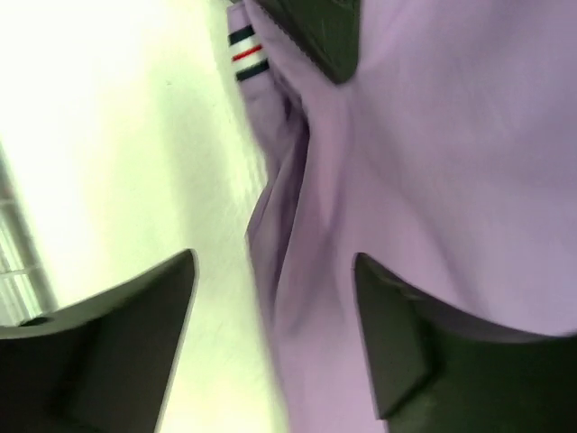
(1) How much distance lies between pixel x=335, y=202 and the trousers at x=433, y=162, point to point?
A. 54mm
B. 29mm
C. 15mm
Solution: A
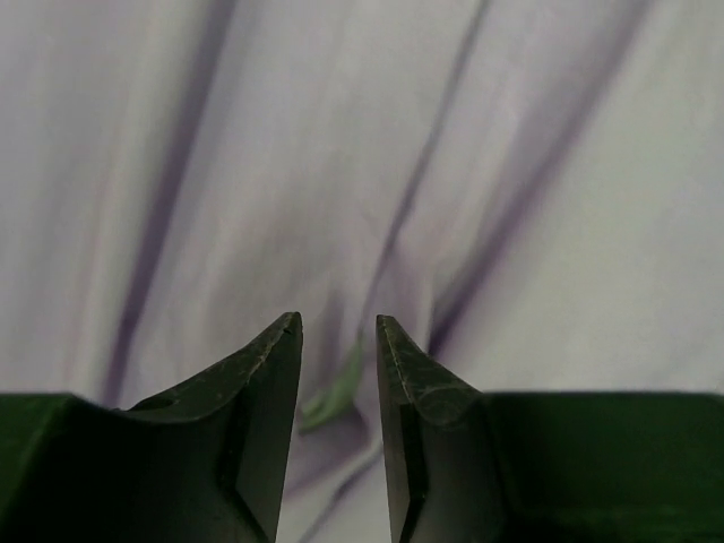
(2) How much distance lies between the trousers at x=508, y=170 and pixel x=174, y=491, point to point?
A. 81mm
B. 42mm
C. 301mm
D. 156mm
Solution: D
